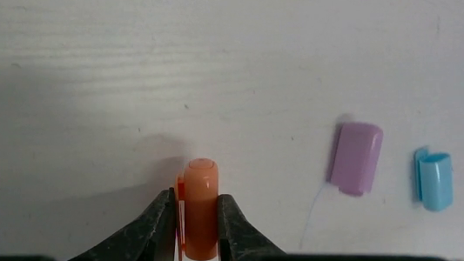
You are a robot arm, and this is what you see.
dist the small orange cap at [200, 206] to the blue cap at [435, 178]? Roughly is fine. 19 cm
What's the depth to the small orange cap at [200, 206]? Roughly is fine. 14 cm
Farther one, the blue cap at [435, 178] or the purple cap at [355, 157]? the blue cap
